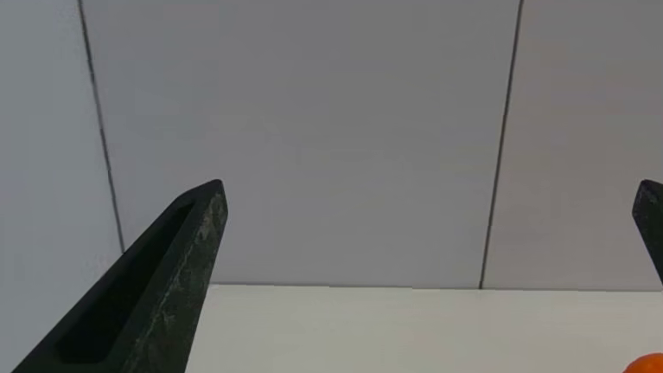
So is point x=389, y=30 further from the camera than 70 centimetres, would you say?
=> No.
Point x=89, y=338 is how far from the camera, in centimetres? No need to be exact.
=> 8
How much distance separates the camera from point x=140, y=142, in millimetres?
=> 590
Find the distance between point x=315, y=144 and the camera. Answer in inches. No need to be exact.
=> 23
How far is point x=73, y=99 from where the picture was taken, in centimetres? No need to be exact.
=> 54
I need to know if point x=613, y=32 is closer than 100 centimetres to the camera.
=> Yes.
